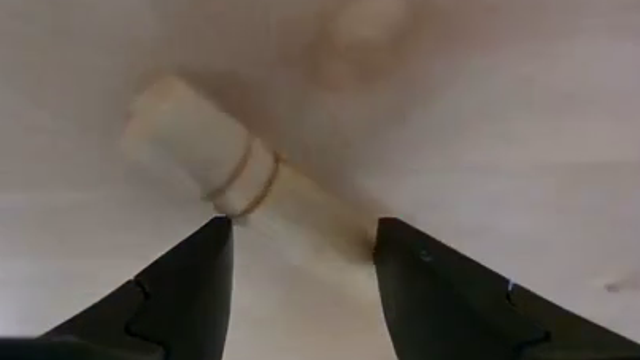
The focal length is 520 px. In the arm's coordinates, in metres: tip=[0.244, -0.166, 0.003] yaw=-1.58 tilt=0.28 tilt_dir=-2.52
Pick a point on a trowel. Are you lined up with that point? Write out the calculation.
Trowel: pixel (227, 168)
Where the gripper would land: (293, 211)
Gap right in the picture ≈ -0.015 m
Gap up in the picture ≈ 0.013 m
Picture right, in the arm's axes = (cos(yaw), sin(yaw)) = (cos(-1.58), sin(-1.58)) = (-0.009, -1.000)
Picture up, in the arm's axes = (-sin(yaw), cos(yaw)) = (1.000, -0.009)
Move = gap right * picture right + gap up * picture up = -0.015 * (-0.009, -1.000) + 0.013 * (1.000, -0.009) = (0.013, 0.015) m
Goal = tip + move = (0.244, -0.166) + (0.013, 0.015) = (0.257, -0.151) m
Distance to move = sqrt(0.013^2 + 0.015^2) = 0.01985 m
Lined up (within 0.02 m)? 0.01985 < 0.02, so yes
